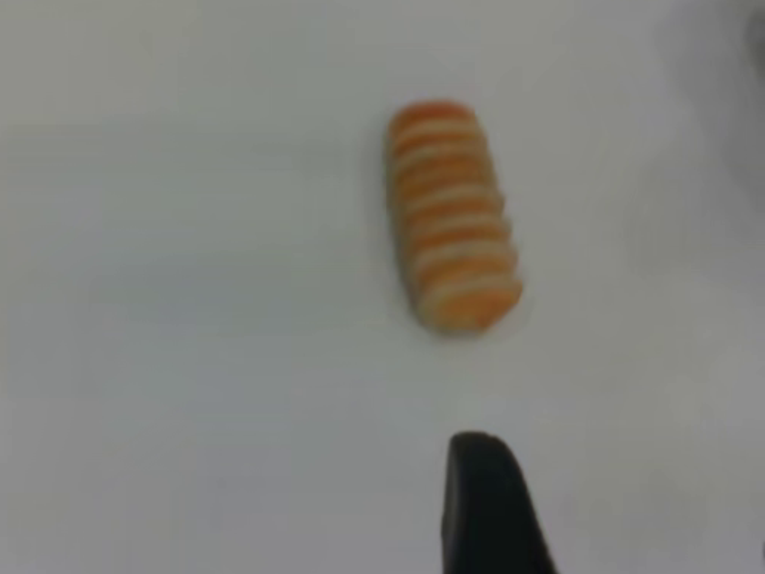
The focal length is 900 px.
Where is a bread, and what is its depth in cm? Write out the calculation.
Pixel: (453, 215)
Edges: (419, 103), (475, 333)
Size in the image = √((475 − 419)² + (333 − 103)²) = 237 px
Actual size ≈ 14.8 cm
Depth = focal length × actual size / size in the image = 900 × 14.8 / 237 = 56.2 cm
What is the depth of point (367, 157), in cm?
57.8
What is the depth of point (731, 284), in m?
0.55
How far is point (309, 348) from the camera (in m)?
0.52
